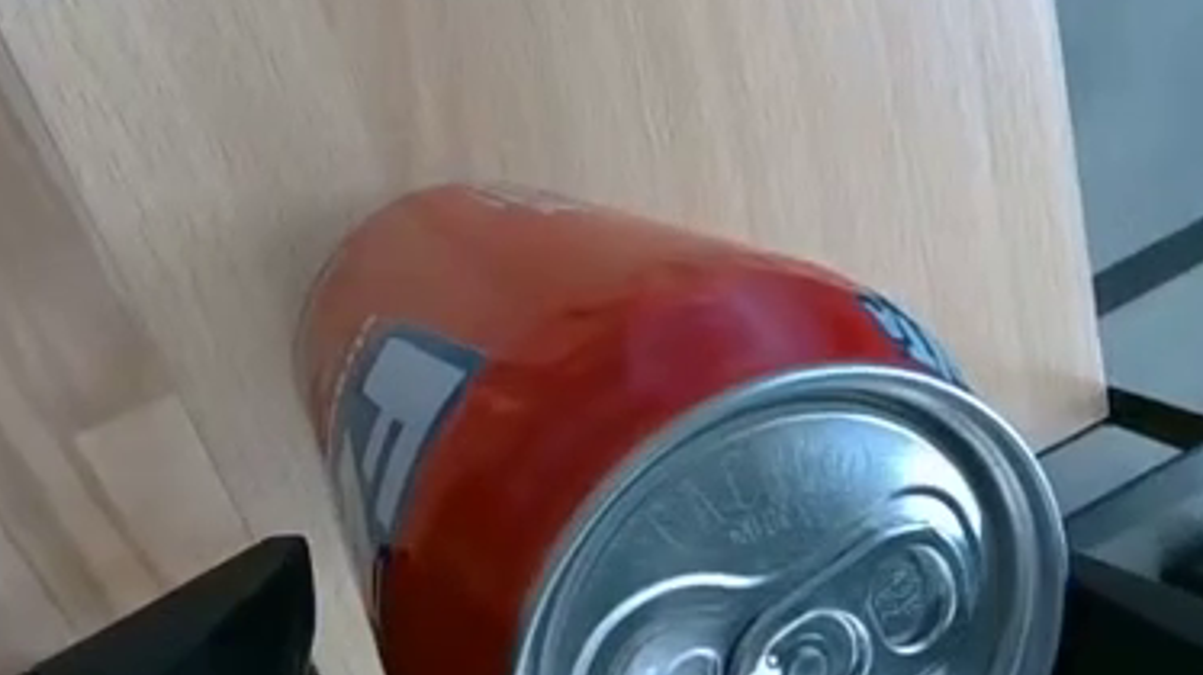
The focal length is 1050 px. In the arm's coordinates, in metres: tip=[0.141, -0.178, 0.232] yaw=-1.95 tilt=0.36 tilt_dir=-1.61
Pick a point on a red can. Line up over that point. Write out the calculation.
Red can: at (603, 496)
Spot straight below the gripper: (691, 578)
Error right in the picture ≈ -0.018 m
Error up in the picture ≈ 0.018 m
Picture right, in the arm's axes = (cos(yaw), sin(yaw)) = (cos(-1.95), sin(-1.95)) = (-0.370, -0.929)
Picture up, in the arm's axes = (-sin(yaw), cos(yaw)) = (0.929, -0.370)
Move = error right × picture right + error up × picture up = -0.018 × (-0.370, -0.929) + 0.018 × (0.929, -0.370) = (0.023, 0.010) m
New position = tip + move = (0.141, -0.178) + (0.023, 0.010) = (0.164, -0.168) m
Distance to move = √(0.023² + 0.010²) = 0.025 m
Lined up to begin with (within 0.02 m)? 0.025 ≥ 0.02, so no
